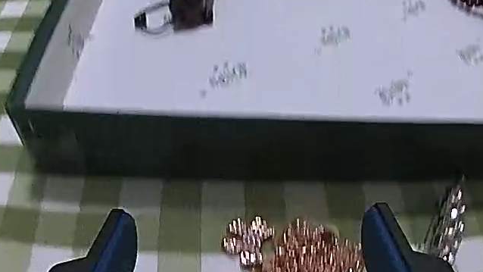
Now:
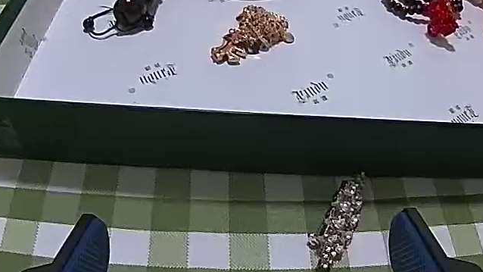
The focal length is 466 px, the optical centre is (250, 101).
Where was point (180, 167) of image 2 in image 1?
[268, 179]
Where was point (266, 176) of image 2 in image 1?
[364, 185]
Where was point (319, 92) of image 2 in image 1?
[402, 91]
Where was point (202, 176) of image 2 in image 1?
[296, 189]
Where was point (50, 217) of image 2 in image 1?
hidden
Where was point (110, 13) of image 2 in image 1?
[164, 7]
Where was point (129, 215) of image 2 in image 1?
[218, 235]
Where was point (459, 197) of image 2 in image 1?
out of view
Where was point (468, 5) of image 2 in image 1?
out of view
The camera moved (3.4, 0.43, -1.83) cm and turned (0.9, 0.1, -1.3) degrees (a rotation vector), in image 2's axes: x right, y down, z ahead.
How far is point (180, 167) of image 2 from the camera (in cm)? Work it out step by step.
In image 1: (268, 179)
Lens distortion: small
With the camera's turn undone = (268, 179) rotated by (-0.9, -0.1, 1.3) degrees = (265, 187)
Disparity in x = 265 − 180 = 85 px
Pixels from centre = 265 − 250 = 15 px
Depth = (focal length × move right − pixels from centre × move ahead) / disparity = (466 × 3.4 − 15 × (-1.83)) / 85 = (1584.4 − (-27.45)) / 85 = 1611.85 / 85 = 19.0 cm
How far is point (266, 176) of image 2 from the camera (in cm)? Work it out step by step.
In image 1: (364, 185)
Lens distortion: small
With the camera's turn undone = (364, 185) rotated by (-0.9, -0.1, 1.3) degrees = (361, 195)
Disparity in x = 361 − 266 = 95 px
Pixels from centre = 361 − 250 = 111 px
Depth = (focal length × move right − pixels from centre × move ahead) / disparity = (466 × 3.4 − 111 × (-1.83)) / 95 = (1584.4 − (-203.13)) / 95 = 1787.53 / 95 = 18.8 cm
